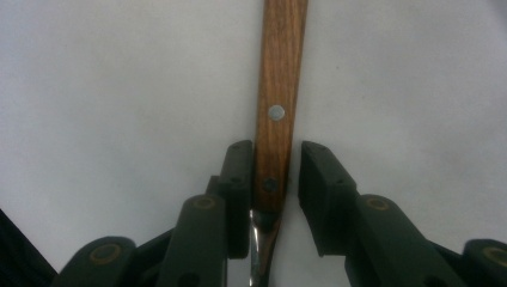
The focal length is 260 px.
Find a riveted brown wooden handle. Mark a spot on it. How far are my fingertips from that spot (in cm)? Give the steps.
Where the fingertips would meet: pixel (273, 158), depth ≈ 11.2 cm
Riveted brown wooden handle: pixel (279, 32), depth ≈ 9.3 cm
Ahead = object depth − fingertip depth = 9.3 − 11.2 = -1.9 cm
Right of the fingertips ≈ 0.1 cm
Down from the fingertips ≈ -4.6 cm
Straight-line distance = √(ahead² + right² + down²) = √((-1.9)² + 0.1² + (-4.6)²) = 5.0 cm
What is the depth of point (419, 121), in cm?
10.5
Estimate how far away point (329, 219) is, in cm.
7.1
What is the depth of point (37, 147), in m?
0.11
